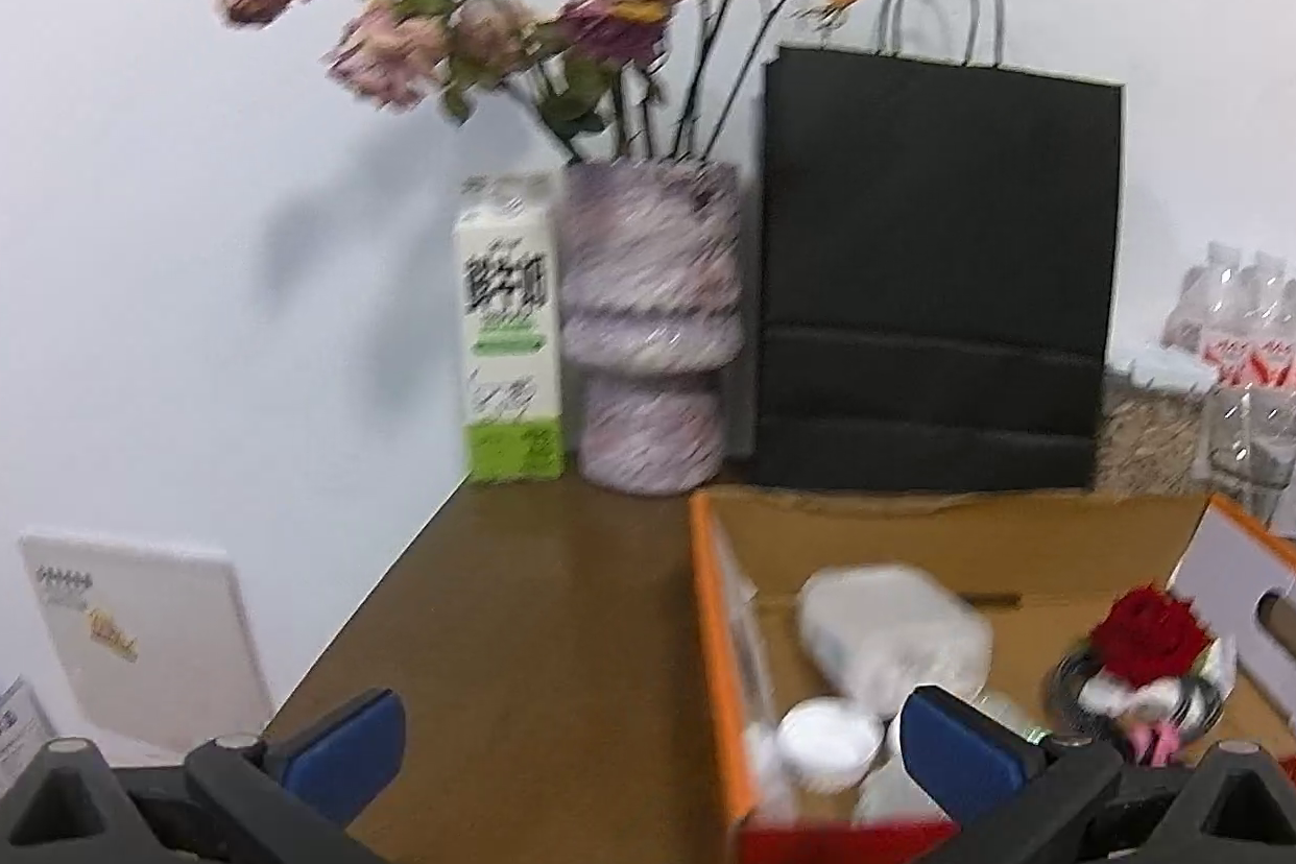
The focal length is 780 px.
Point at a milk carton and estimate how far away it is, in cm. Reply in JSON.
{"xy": [506, 247], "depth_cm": 54.2}
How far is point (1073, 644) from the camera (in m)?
0.39
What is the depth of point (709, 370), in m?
0.56
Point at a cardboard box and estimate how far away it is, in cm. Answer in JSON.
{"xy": [1039, 562], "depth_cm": 41.6}
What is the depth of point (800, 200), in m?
0.49
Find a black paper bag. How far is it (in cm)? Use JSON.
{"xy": [941, 210], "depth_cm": 48.2}
